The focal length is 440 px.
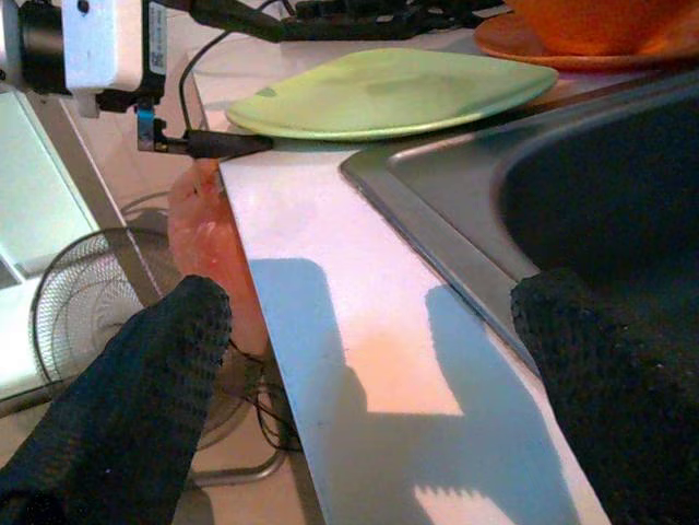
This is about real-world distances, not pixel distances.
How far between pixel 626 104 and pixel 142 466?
1.138 feet

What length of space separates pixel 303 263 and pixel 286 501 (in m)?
0.84

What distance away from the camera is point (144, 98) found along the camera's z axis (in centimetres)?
22.3

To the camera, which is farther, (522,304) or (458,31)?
(458,31)

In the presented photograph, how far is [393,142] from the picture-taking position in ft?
0.89

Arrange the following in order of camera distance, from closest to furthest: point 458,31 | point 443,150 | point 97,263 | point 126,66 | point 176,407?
point 176,407
point 126,66
point 443,150
point 458,31
point 97,263

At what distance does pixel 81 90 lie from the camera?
20.7 cm

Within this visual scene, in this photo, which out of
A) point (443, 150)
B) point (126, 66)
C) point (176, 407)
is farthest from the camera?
point (443, 150)

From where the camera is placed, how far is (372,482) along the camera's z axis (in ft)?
0.35

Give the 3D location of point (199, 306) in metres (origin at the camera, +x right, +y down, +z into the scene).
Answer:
(-0.029, 0.010, 0.084)

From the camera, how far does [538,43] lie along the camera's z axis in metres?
0.39

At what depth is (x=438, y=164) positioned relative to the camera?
0.798 ft

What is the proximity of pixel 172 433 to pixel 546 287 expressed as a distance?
75 millimetres

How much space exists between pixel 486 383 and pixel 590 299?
5.1 centimetres

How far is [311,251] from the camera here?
195 mm

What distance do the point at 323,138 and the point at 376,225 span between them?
97 mm

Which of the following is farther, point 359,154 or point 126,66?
point 359,154

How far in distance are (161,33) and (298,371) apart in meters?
0.17

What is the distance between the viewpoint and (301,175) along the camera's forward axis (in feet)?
0.86

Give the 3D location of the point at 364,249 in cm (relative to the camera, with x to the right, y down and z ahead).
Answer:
(0.5, -0.3, 18.8)

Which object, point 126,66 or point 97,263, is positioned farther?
point 97,263

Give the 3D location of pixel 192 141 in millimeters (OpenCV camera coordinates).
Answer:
(-102, -73, 279)

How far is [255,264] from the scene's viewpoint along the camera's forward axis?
196 mm
